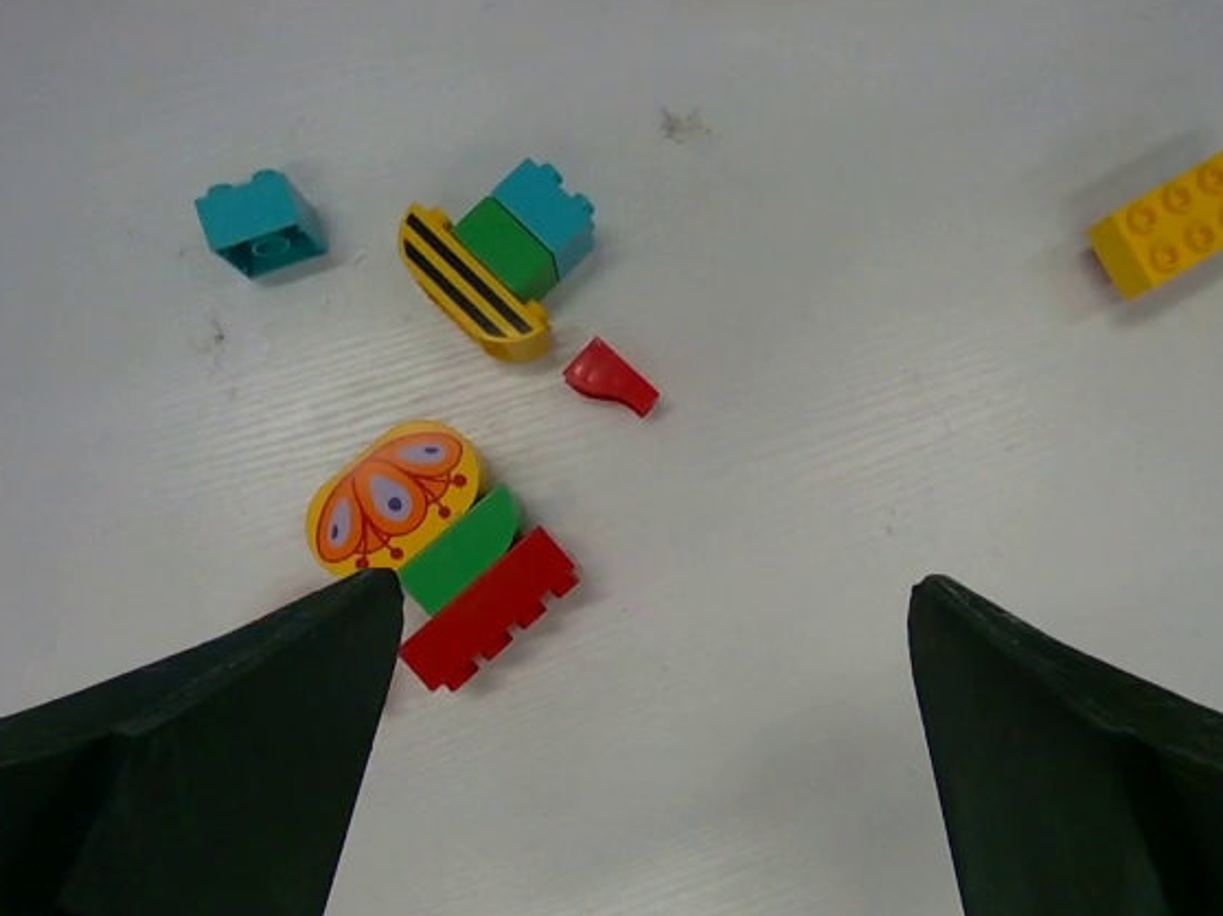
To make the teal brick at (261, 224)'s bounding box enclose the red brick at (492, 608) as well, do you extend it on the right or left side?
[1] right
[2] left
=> [1]
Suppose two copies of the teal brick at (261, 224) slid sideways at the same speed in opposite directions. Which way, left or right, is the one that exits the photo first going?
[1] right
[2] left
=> [2]
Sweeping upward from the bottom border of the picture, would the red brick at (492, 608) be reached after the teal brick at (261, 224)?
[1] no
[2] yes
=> [1]
